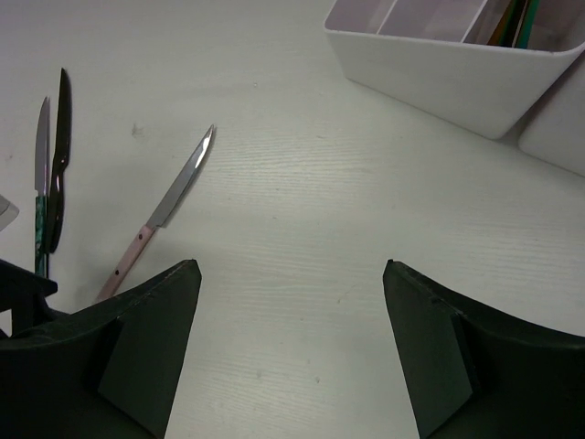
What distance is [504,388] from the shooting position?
63mm

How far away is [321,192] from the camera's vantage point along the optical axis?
309 millimetres

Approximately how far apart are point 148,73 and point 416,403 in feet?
1.285

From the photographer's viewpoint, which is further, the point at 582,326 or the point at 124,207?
the point at 124,207

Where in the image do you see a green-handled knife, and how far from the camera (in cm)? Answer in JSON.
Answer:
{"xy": [39, 197], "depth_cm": 40.8}

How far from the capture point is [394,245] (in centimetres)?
28.6

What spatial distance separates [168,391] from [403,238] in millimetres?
217

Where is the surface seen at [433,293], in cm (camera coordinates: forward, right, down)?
(10.2, 4.1, 2.1)

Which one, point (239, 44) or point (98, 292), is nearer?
point (239, 44)

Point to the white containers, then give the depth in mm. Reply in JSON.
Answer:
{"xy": [439, 78], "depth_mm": 219}

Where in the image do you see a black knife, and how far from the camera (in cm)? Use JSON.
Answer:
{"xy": [61, 156], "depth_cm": 40.7}

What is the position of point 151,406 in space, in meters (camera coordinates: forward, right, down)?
(0.101, -0.039, 0.054)

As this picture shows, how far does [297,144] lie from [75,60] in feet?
0.986

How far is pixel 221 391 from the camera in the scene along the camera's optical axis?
323 millimetres

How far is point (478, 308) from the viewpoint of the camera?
0.090 metres

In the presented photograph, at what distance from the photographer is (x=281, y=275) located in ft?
1.031

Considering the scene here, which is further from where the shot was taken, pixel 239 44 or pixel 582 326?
pixel 239 44

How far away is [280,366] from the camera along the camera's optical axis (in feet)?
1.010

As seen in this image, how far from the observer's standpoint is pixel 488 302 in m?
0.262

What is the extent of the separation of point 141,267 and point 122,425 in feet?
0.980
